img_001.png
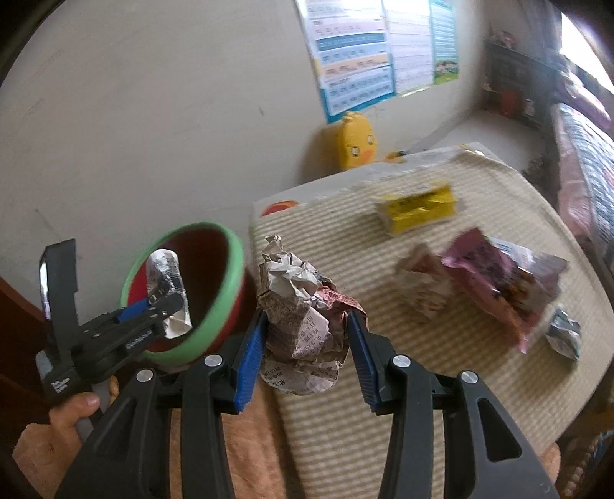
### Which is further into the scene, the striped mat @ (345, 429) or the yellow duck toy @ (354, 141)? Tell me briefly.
the yellow duck toy

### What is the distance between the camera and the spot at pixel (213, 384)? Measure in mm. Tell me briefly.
Maybe 67 mm.

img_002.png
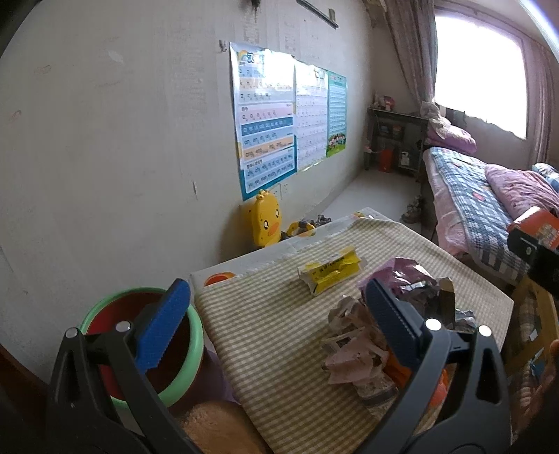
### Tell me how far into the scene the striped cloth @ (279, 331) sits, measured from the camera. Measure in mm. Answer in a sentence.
It's about 305 mm away.

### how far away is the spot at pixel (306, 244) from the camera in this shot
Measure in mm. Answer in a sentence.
It's 494 mm away.

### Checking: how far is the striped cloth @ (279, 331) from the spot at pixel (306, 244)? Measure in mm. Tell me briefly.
Around 231 mm.

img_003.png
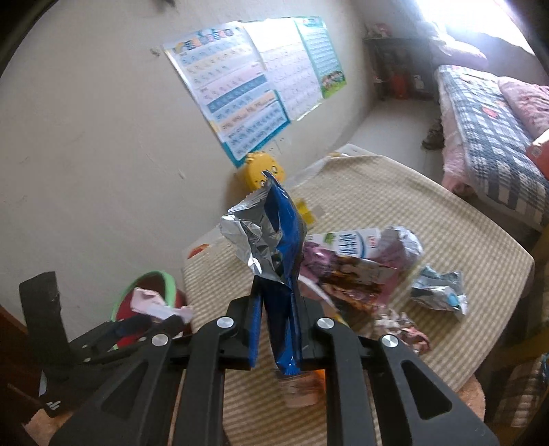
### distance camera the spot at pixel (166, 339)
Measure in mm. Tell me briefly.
Around 65 mm.

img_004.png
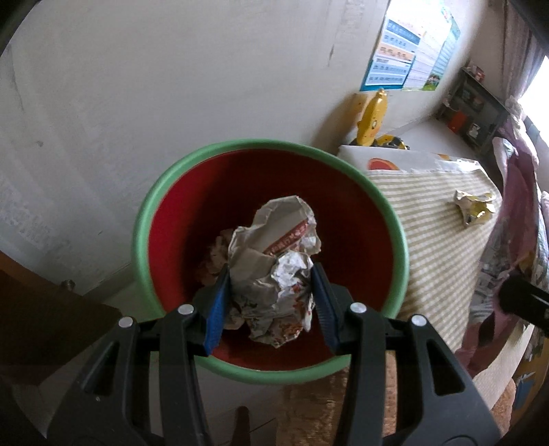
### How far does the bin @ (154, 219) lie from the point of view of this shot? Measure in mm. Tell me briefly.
About 167 mm from the camera.

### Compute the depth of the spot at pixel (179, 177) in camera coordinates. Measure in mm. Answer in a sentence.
Its depth is about 191 mm.

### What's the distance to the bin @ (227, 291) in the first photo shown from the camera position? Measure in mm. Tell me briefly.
About 270 mm from the camera.

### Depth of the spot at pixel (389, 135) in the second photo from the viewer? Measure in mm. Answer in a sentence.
It's about 2170 mm away.

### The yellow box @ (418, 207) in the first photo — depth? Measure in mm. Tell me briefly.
Approximately 287 mm.

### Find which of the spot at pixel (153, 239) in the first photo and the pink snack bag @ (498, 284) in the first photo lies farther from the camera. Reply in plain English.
The spot at pixel (153, 239) in the first photo, I'd say.

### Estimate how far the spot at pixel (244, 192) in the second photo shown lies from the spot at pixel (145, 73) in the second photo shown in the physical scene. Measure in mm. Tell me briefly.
Close to 547 mm.

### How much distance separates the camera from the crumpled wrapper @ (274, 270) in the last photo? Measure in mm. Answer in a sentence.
The camera is 96 mm from the crumpled wrapper @ (274, 270) in the last photo.

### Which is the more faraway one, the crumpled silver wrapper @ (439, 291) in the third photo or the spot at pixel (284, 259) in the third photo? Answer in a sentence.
The crumpled silver wrapper @ (439, 291) in the third photo lies farther out.

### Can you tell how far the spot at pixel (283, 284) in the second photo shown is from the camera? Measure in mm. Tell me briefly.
About 392 mm from the camera.

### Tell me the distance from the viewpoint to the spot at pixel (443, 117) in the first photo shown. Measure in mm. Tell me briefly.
Roughly 1055 mm from the viewpoint.

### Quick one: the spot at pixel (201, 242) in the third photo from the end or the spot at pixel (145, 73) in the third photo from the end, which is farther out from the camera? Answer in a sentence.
The spot at pixel (201, 242) in the third photo from the end is more distant.

